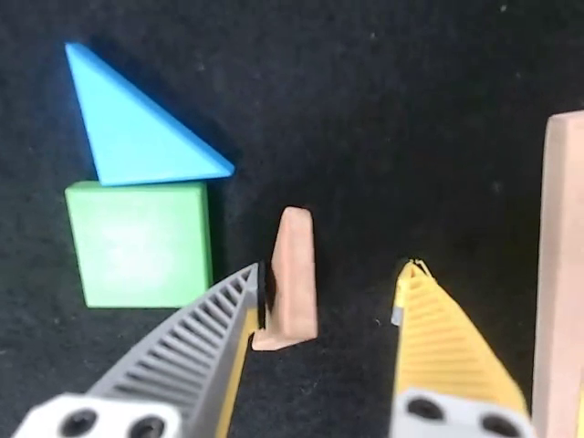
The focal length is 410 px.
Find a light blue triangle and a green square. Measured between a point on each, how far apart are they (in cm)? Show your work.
Light blue triangle: pixel (140, 145), depth ≈ 10.1 cm
Green square: pixel (140, 236), depth ≈ 10.8 cm
Difference across the image ≈ 2.3 cm
Depth difference = 10.8 - 10.1 = 0.7 cm
Distance = √(difference across the image² + depth difference²) = √(2.3² + 0.7²) = 2.4 cm
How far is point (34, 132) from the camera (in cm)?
10.9
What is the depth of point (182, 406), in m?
0.08
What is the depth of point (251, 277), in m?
0.11
